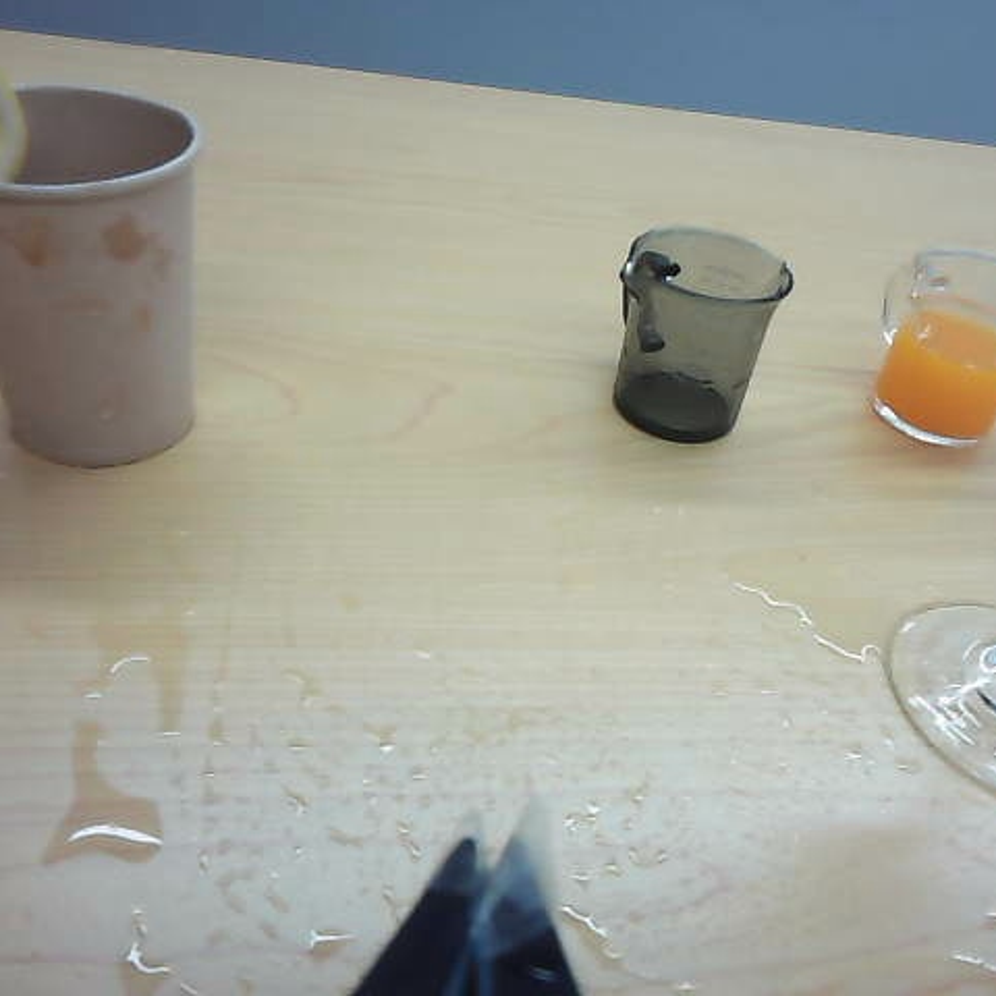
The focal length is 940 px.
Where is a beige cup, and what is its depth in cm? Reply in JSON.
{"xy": [75, 272], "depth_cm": 24.5}
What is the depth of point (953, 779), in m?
0.25
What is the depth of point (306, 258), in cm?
41.6
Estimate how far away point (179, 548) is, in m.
0.27
